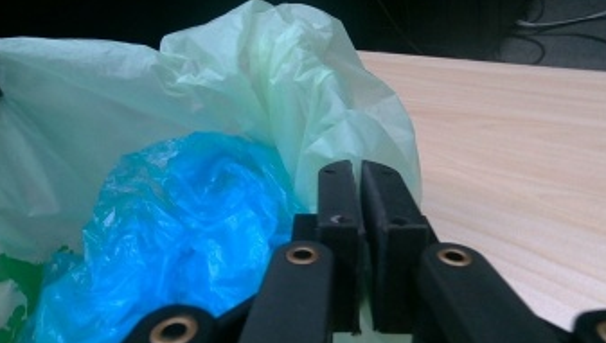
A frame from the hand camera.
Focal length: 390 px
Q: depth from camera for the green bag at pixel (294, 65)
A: about 6.5 in
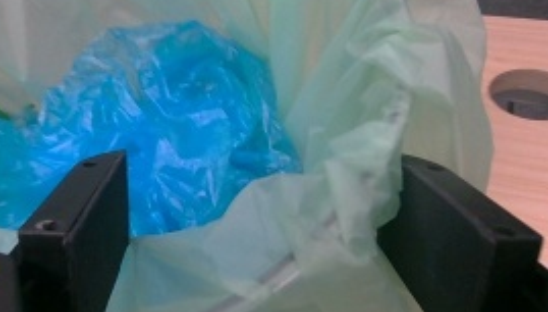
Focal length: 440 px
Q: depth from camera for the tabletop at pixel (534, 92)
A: about 12.2 in
